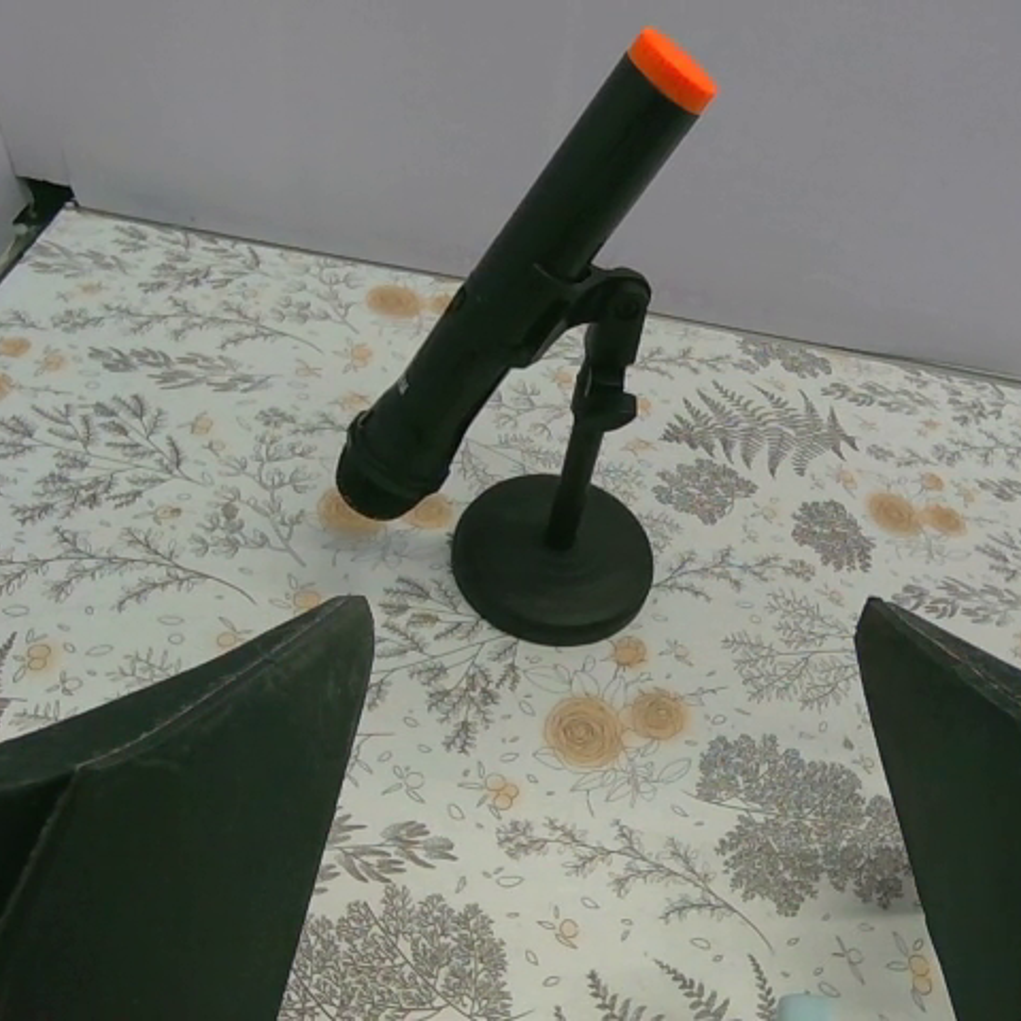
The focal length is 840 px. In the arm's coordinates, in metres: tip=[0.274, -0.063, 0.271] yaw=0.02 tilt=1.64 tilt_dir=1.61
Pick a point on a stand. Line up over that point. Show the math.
Stand: at (551, 562)
Where the gripper would land: (452, 995)
Error right in the picture ≈ 0.020 m
Error up in the picture ≈ 0.210 m
Picture right, in the arm's axes = (cos(yaw), sin(yaw)) = (cos(0.02), sin(0.02)) = (1.000, 0.020)
Picture up, in the arm's axes = (-sin(yaw), cos(yaw)) = (-0.020, 1.000)
Move = error right · picture right + error up · picture up = 0.020 · (1.000, 0.020) + 0.210 · (-0.020, 1.000) = (0.016, 0.210) m
Goal = tip + move = (0.274, -0.063) + (0.016, 0.210) = (0.290, 0.147) m
Length of the move = √(0.016² + 0.210²) = 0.211 m
Lined up already (within 0.02 m)? 0.211 ≥ 0.02, so no
